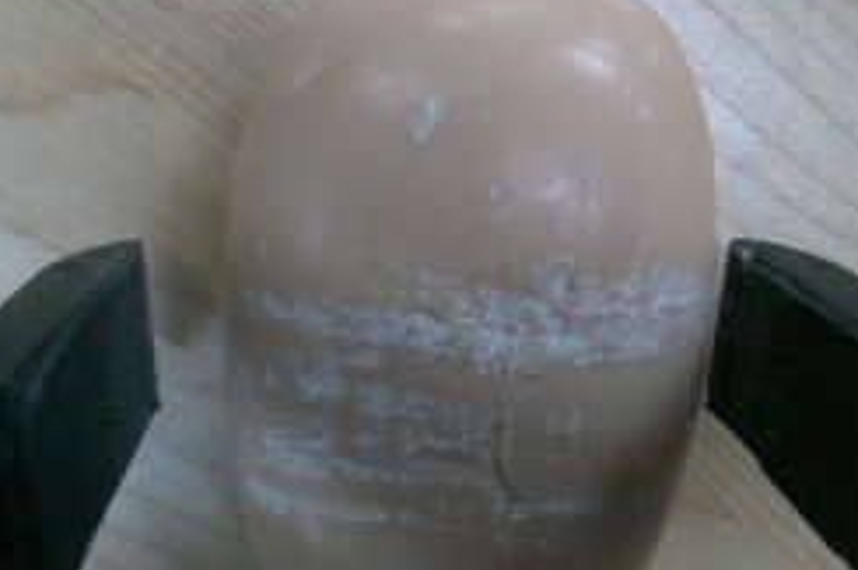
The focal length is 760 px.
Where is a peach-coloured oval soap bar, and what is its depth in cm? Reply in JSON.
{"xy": [471, 236], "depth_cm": 6.7}
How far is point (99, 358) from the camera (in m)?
0.07
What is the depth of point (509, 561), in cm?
7.5
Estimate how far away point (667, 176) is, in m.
0.07
